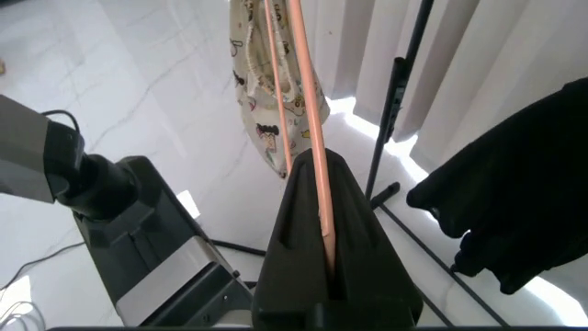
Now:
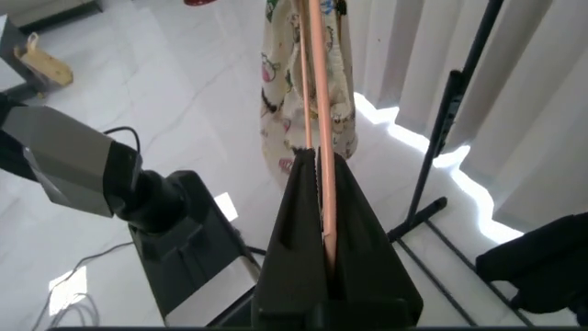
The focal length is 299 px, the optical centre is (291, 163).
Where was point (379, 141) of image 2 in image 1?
[337, 130]
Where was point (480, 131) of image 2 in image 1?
[426, 119]
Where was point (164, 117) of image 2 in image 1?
[115, 110]
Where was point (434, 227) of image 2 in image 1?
[388, 211]
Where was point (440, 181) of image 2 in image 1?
[393, 168]
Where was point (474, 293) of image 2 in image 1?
[424, 270]
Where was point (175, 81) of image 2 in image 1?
[126, 73]
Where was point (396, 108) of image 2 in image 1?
[353, 99]
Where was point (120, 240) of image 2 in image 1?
[69, 241]
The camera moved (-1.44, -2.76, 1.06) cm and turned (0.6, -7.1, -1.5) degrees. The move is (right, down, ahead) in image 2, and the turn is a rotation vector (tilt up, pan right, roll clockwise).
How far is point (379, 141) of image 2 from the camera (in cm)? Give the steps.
In image 1: (337, 130)
Lens distortion: small
Without the rotation = (337, 130) rotated by (-0.6, 7.1, 1.5) degrees = (377, 134)
Shift in y = 134 - 141 = -7 px, too small to triangulate
Estimated depth ~ 142.4 cm
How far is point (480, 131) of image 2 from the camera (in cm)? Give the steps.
In image 1: (426, 119)
Lens distortion: small
Without the rotation = (426, 119) rotated by (-0.6, 7.1, 1.5) degrees = (474, 124)
Shift in y = 124 - 131 = -7 px, too small to triangulate
Estimated depth ~ 109.6 cm
